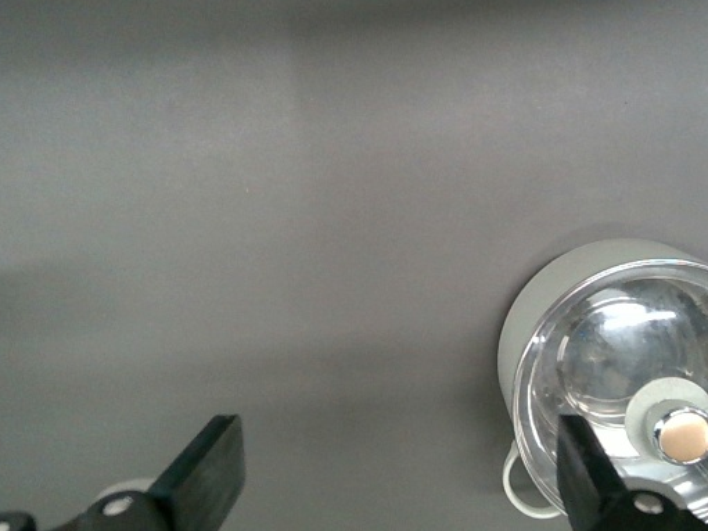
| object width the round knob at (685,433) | 4.1 cm |
